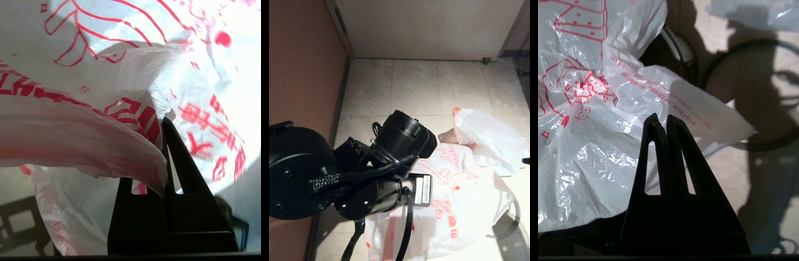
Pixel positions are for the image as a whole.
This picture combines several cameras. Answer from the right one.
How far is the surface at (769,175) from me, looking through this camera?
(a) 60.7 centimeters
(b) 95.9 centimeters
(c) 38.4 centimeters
(a)
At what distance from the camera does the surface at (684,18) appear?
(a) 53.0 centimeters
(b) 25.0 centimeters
(a)
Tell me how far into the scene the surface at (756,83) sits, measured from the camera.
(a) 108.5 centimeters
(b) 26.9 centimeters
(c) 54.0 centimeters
(c)
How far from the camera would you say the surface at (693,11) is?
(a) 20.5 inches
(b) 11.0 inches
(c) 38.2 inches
(a)
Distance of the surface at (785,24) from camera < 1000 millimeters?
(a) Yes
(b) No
(a)
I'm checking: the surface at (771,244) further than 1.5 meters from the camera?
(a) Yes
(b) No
(b)
